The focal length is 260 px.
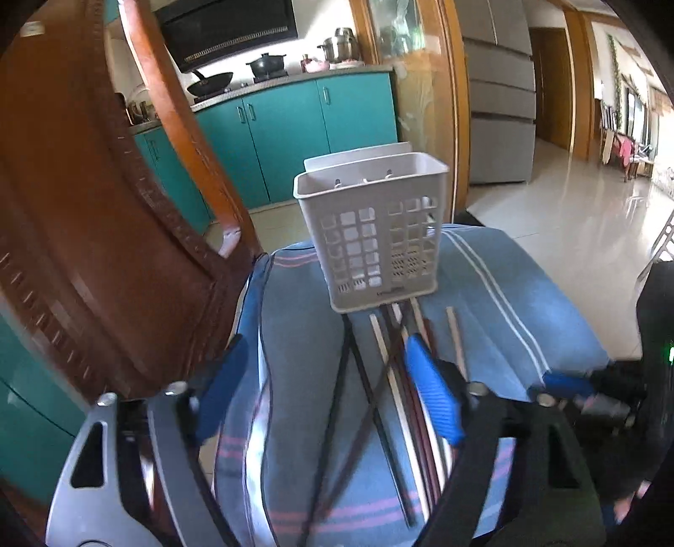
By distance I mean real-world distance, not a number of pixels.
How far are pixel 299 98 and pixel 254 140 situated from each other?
13.74 inches

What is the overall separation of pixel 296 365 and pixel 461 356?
0.622ft

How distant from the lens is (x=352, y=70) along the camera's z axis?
1.085 metres

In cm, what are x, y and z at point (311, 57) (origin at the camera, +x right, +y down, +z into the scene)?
(-11.9, -148.6, 134.9)

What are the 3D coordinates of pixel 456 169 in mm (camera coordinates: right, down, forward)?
(516, -403, 888)

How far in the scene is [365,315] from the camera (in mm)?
321

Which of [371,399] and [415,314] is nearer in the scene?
[371,399]

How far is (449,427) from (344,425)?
0.180m

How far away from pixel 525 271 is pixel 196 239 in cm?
45.0

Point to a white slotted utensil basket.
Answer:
(373, 236)

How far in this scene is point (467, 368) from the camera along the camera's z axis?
0.768 feet

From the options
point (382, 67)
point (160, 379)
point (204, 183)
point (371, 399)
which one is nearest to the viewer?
point (160, 379)

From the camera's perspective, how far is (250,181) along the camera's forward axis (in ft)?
4.708

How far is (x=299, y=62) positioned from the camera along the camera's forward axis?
4.467ft

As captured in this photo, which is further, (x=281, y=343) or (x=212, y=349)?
(x=281, y=343)

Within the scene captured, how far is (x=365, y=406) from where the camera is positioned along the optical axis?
0.230 m

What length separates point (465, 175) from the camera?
1.105m

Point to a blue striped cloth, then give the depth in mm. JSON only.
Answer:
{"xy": [295, 421], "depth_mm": 228}

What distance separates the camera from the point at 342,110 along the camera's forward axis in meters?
1.235
